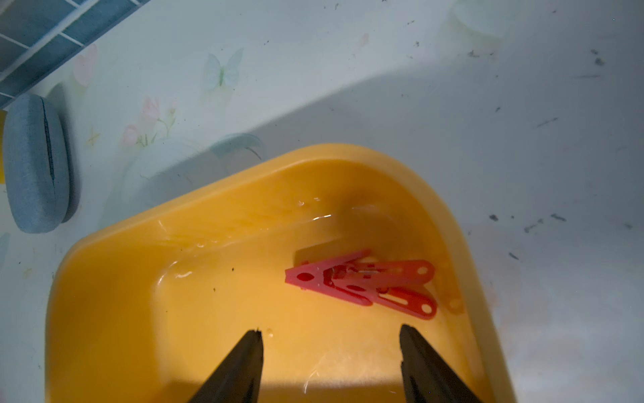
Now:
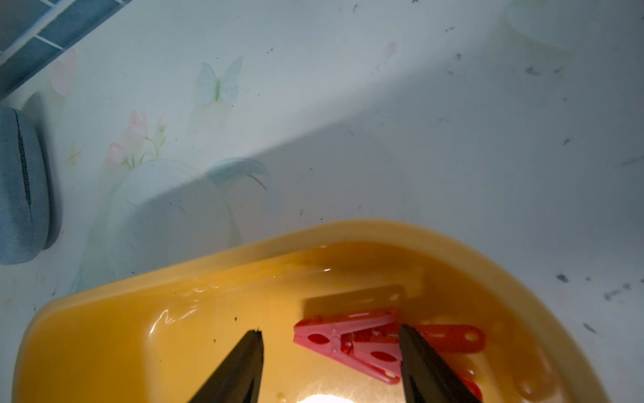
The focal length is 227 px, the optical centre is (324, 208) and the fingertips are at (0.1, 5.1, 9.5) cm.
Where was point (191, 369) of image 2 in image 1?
[193, 316]
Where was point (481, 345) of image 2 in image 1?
[430, 276]
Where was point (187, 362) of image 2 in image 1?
[190, 310]
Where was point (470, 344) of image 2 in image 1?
[421, 276]
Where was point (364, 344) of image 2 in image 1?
[341, 280]
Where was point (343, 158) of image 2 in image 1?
[324, 129]
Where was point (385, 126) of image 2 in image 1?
[358, 102]
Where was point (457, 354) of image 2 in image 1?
[411, 285]
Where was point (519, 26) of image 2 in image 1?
[464, 19]
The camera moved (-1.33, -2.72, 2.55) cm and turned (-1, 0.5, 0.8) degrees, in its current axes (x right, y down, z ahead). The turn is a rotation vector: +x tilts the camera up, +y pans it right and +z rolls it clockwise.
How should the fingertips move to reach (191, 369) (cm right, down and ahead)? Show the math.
Match in image 1: (193, 316)
Lens distortion: small
Corrected for the turn = (193, 316) rotated by (1, -0.5, -0.8) degrees = (193, 314)
Shift in y = 314 - 369 = -55 px
Pixels from centre = 314 - 208 = 106 px
Depth = (focal length · move down - pixels from centre · move ahead) / shift = (227 · (-2.72) - 106 · 2.55) / (-55) = (-617.44 - 270.3) / (-55) = -887.74 / (-55) = 16.1 cm
Right of the camera ≈ -9.5 cm
Down from the camera ≈ 10.7 cm
Offset = (right, down, depth) - fingertips = (-9.5, 10.7, 16.1) - (0.1, 5.1, 9.5) = (-9.6, 5.6, 6.6) cm
Is that point where the fingertips would close? no
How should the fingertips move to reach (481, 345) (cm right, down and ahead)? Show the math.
Match in image 1: (430, 276)
Lens distortion: small
Corrected for the turn = (430, 276) rotated by (1, -0.5, -0.8) degrees = (428, 270)
Shift in y = 270 - 345 = -75 px
Pixels from centre = 270 - 208 = 62 px
Depth = (focal length · move down - pixels from centre · move ahead) / shift = (227 · (-2.72) - 62 · 2.55) / (-75) = (-617.44 - 158.1) / (-75) = -775.54 / (-75) = 10.3 cm
Right of the camera ≈ 7.1 cm
Down from the camera ≈ 5.8 cm
Offset = (right, down, depth) - fingertips = (7.1, 5.8, 10.3) - (0.1, 5.1, 9.5) = (7.0, 0.7, 0.8) cm
Is that point where the fingertips would close? no
